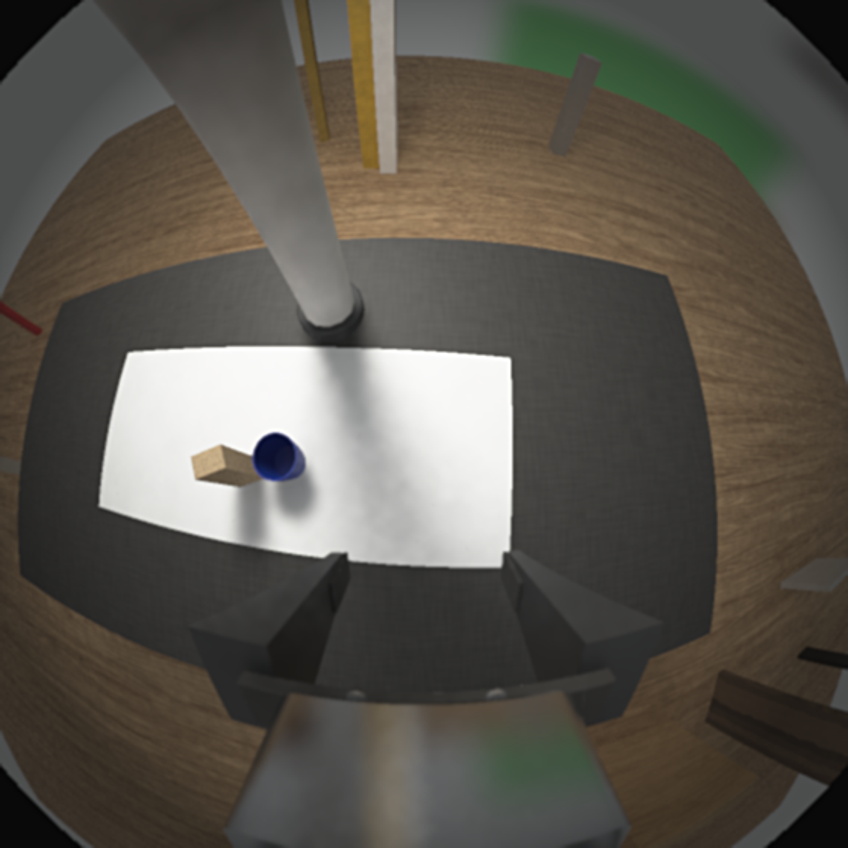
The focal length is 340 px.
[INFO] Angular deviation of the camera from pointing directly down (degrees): 14
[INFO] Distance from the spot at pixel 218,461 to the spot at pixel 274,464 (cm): 10
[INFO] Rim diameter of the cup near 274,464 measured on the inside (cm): 5
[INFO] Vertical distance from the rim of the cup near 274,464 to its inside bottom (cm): 5
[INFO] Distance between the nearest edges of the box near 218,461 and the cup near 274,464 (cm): 1
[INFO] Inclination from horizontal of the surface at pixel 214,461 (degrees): 1
